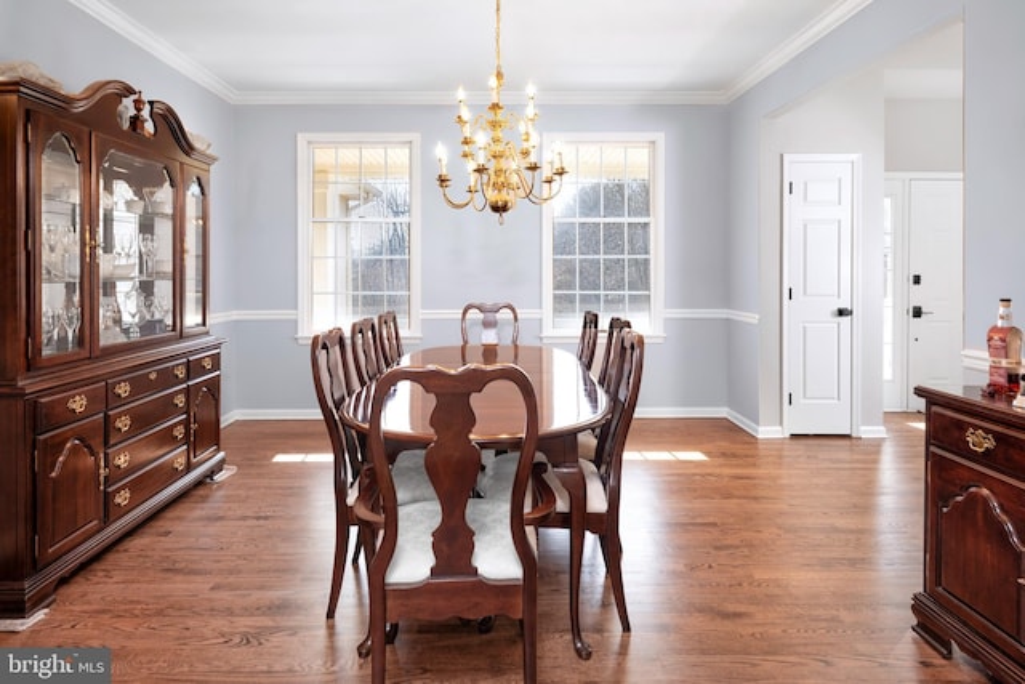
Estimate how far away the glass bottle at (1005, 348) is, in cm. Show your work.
Edge pixels: (1005, 297), (1005, 399)
Real size ~ 30.6 cm
Size in the image = 399 - 297 = 102 px
Focal length ~ 720 px
Distance = focal length * real size / size in the image = 720 * 30.6 / 102 = 216.0 cm
